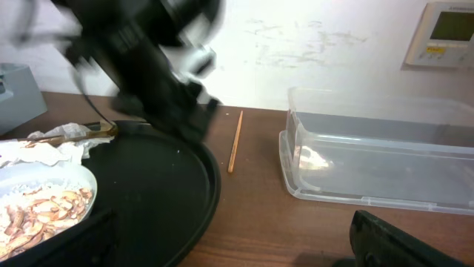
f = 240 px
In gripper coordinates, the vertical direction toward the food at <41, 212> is down.
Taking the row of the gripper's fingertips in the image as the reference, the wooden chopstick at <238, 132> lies above it.
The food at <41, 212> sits 31.0 cm from the gripper's fingertips.
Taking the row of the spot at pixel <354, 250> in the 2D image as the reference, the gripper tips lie above it.
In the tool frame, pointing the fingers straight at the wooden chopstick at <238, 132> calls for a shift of 0.4 cm to the right and 14.0 cm down.
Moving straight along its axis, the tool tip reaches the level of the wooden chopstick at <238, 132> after 39.3 cm.
